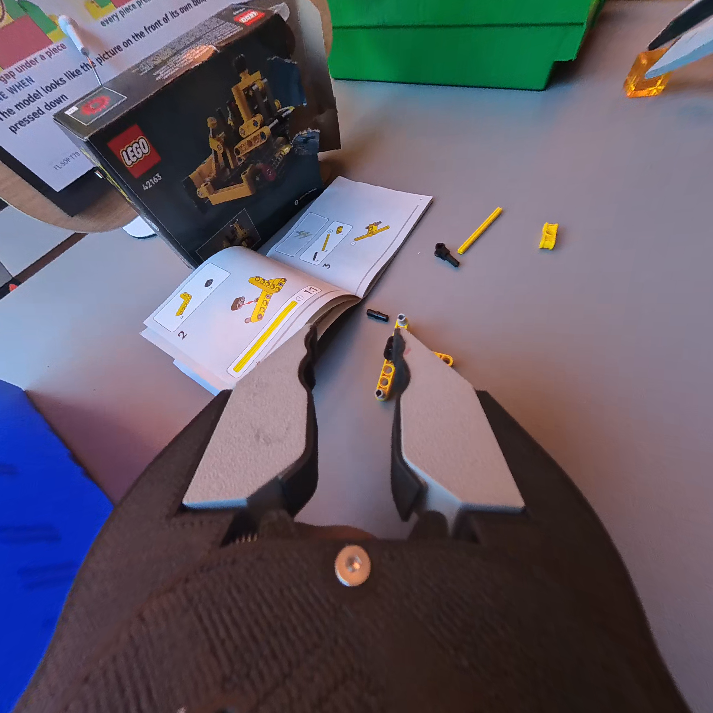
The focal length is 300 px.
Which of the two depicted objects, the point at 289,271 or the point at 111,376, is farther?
the point at 111,376

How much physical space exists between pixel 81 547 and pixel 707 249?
397mm

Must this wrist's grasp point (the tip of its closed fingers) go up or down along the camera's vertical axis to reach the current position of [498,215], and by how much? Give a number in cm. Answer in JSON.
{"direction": "up", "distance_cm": 10.0}

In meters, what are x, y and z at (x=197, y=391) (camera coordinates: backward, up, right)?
(-0.216, -0.026, -0.115)

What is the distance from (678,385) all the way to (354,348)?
186 millimetres

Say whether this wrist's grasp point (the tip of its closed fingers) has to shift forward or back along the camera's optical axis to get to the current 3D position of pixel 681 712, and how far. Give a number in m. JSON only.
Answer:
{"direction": "back", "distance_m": 0.113}

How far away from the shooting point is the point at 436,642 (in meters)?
0.042

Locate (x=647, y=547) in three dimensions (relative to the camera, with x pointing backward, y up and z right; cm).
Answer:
(-13.8, -8.8, 13.4)

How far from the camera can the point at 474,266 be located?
8.86 inches

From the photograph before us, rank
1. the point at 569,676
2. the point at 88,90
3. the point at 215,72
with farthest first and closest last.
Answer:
1. the point at 88,90
2. the point at 215,72
3. the point at 569,676

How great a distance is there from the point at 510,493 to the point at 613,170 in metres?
0.310

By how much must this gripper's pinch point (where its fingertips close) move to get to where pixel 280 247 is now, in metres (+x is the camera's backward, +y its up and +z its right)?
(-0.110, 0.080, -0.067)

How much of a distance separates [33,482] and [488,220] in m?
0.329

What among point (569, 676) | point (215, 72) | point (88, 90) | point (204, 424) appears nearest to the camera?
point (569, 676)

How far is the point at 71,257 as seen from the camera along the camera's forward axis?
31.6 cm

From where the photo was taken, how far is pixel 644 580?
0.434ft

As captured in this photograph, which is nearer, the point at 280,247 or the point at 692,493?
the point at 692,493

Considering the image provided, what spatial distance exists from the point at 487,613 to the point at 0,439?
244 mm

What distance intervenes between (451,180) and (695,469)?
0.861ft

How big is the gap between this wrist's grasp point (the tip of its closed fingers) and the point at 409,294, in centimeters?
8.8

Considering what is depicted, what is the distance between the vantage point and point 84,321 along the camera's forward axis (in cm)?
26.9

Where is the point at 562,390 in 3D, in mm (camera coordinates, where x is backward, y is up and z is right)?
(-175, -20, 120)

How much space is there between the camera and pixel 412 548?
0.171 ft

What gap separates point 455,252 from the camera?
0.768 feet

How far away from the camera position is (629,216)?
0.221 m

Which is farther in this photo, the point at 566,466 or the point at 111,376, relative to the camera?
the point at 111,376

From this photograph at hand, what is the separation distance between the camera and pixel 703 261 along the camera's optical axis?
0.195 metres
